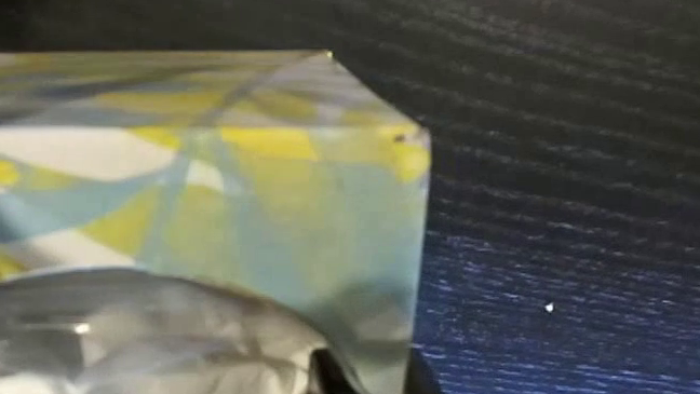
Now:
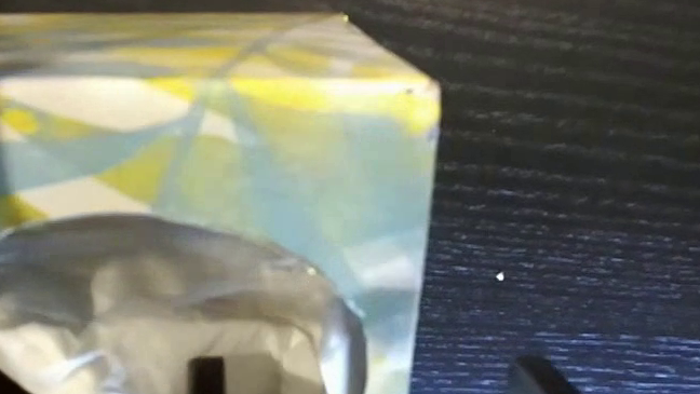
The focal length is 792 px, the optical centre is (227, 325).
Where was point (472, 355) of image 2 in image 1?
[511, 381]
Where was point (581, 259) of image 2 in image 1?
[632, 298]
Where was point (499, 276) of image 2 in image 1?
[548, 307]
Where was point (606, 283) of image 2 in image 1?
[653, 323]
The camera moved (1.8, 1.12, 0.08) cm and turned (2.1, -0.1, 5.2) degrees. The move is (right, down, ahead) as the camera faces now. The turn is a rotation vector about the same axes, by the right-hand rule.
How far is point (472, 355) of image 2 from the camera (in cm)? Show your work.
In image 1: (511, 381)
Lens distortion: small
Without the rotation = (511, 381) rotated by (-2.1, 0.1, -5.2) degrees = (519, 384)
Shift in x = 519 - 472 = 47 px
Pixels from centre = 519 - 227 = 292 px
Depth = (focal length * move right - pixels from centre * move ahead) / shift = (792 * 1.8 - 292 * 0.08) / 47 = (1425.6 - 23.36) / 47 = 1402.24 / 47 = 29.8 cm
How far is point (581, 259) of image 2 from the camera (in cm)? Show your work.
In image 1: (632, 298)
Lens distortion: small
Without the rotation = (632, 298) rotated by (-2.1, 0.1, -5.2) degrees = (630, 290)
Shift in x = 630 - 581 = 49 px
Pixels from centre = 630 - 227 = 403 px
Depth = (focal length * move right - pixels from centre * move ahead) / shift = (792 * 1.8 - 403 * 0.08) / 49 = (1425.6 - 32.24) / 49 = 1393.36 / 49 = 28.4 cm
